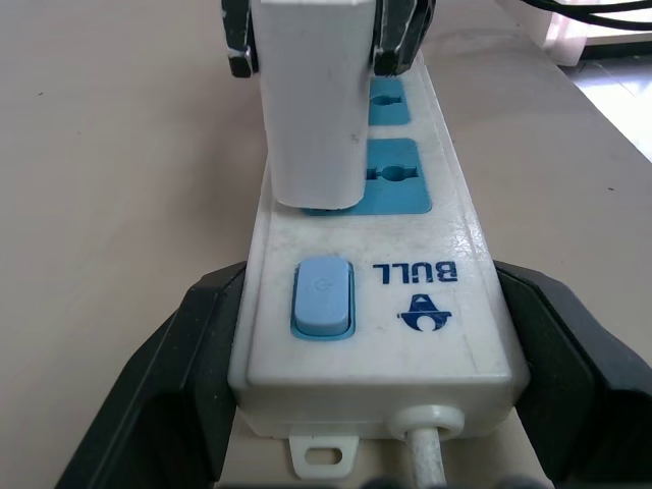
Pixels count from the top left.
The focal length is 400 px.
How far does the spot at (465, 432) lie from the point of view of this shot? approx. 87 millimetres
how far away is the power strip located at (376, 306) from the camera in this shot approx. 84 millimetres
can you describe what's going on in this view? a white bull power strip with blue sockets and a blue switch sits on a plain beige surface, with black gripper parts on either side of it. a white block-like object held between black fingers covers part of the sockets. some dark cables and a bright patch of floor show in the top right corner.
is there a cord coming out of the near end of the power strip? yes, a white cord comes out of the near end.
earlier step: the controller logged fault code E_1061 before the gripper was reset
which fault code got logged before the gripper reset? E_1061
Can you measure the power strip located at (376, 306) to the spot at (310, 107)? approx. 42 millimetres
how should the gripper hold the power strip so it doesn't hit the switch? by the sides of its casing
